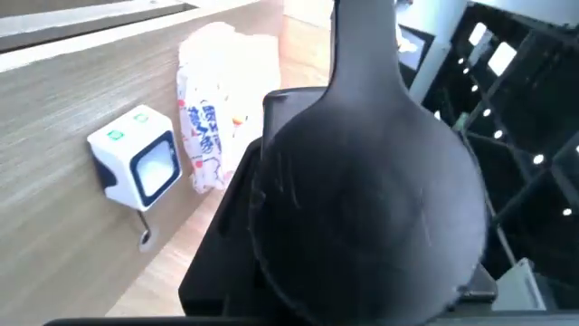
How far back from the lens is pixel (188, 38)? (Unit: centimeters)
Its depth is about 44.8 centimeters.
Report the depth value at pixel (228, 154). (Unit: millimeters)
Roughly 521 millimeters from the viewpoint.
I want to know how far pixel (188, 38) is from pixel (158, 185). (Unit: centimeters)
It comes to 22.4 centimeters.
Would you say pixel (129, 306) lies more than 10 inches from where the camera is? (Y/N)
Y
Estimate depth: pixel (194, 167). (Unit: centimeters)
55.1 centimeters.
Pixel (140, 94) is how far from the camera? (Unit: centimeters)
Maybe 41.9 centimeters.
